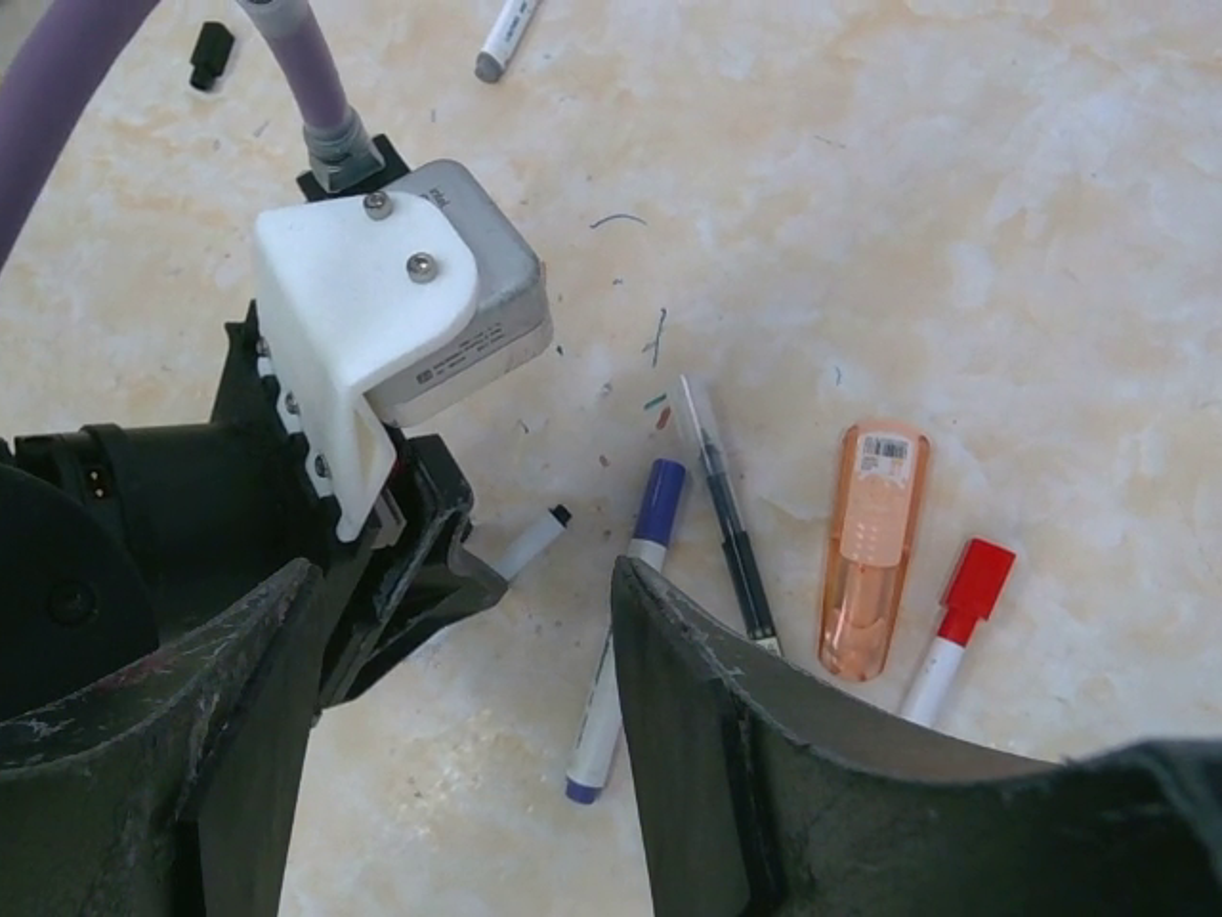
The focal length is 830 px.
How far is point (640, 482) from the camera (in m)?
0.309
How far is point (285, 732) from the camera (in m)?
0.117
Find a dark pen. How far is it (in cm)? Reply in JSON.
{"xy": [701, 419], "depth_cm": 30.5}
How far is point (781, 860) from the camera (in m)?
0.067
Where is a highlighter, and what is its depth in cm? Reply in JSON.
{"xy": [881, 459], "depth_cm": 27.2}
